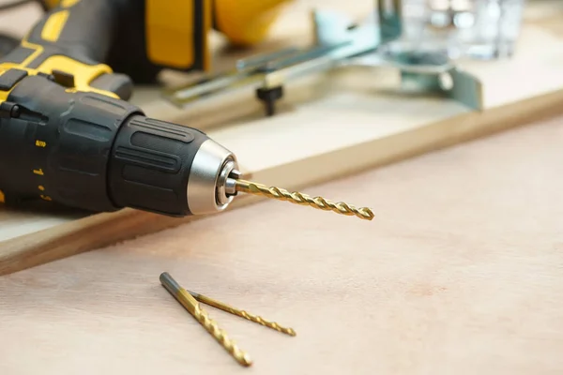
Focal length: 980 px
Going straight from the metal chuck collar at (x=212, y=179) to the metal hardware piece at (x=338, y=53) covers 21 centimetres.
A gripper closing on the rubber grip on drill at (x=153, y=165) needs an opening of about 4 centimetres.
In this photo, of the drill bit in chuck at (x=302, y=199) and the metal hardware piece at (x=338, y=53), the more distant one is the metal hardware piece.
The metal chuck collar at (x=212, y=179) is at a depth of 44 centimetres.
